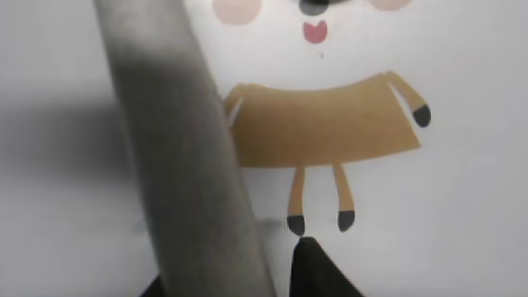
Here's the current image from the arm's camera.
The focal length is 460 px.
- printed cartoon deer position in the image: (x=321, y=133)
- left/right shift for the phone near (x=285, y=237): Not in frame.
